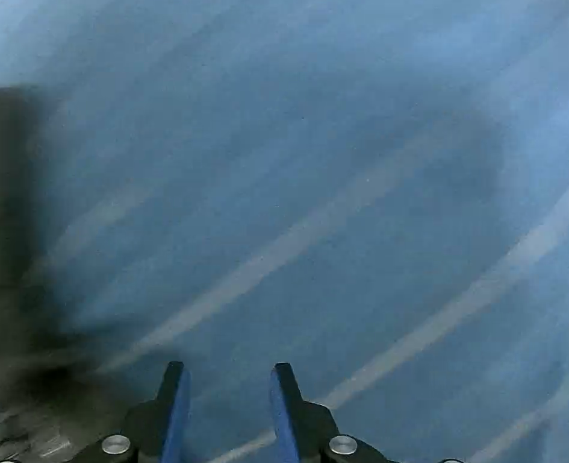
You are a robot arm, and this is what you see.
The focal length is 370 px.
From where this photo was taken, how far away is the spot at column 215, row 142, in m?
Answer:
0.130m
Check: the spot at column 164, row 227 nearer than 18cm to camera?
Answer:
yep
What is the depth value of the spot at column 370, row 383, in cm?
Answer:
12.5cm
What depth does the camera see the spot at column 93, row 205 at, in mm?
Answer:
133mm
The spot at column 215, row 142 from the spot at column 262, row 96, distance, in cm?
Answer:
2.4cm
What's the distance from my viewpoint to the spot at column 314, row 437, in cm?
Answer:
7.6cm
